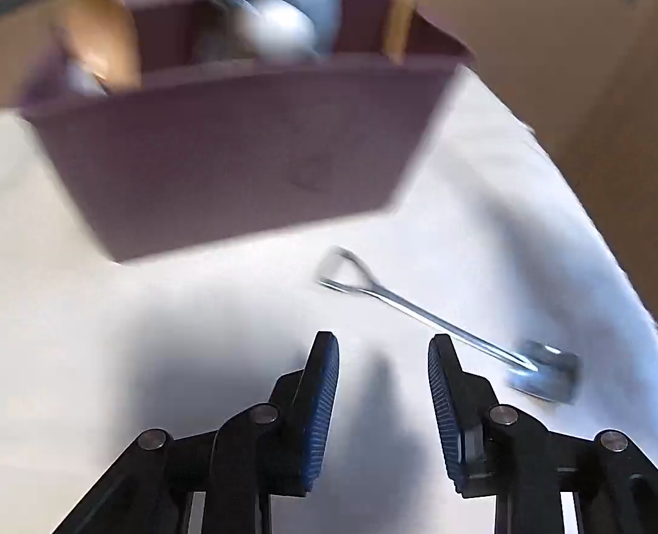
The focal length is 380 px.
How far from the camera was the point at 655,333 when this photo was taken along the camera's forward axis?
7.72 inches

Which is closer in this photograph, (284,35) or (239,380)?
(284,35)

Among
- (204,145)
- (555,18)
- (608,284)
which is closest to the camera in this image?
(204,145)

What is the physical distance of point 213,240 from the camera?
0.20 m

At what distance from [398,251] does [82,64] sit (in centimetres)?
19.2

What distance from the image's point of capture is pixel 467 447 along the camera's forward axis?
6.8cm

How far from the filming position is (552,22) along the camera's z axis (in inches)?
14.30

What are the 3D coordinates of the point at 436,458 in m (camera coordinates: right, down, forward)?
(0.047, 0.091, 0.155)

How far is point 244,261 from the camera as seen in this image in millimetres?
194

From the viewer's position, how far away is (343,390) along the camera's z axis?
0.17 m

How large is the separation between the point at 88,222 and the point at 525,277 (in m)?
0.24

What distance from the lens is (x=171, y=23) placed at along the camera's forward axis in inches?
5.67

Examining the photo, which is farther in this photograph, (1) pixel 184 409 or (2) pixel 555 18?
(2) pixel 555 18

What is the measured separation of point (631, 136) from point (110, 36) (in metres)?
0.78

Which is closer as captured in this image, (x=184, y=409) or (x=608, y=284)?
(x=184, y=409)

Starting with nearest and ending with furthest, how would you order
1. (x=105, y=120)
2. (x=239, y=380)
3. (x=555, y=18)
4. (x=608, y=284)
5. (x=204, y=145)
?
(x=105, y=120), (x=204, y=145), (x=239, y=380), (x=608, y=284), (x=555, y=18)

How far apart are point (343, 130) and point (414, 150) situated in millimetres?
47

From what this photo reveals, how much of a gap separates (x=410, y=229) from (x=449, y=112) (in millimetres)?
128

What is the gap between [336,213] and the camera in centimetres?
21.1

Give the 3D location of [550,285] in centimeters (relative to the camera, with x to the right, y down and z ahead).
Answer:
(13.7, 1.3, 20.5)

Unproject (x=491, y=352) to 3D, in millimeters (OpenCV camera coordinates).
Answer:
(85, 47, 183)

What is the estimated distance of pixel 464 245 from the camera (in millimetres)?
214

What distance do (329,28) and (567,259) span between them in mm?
204
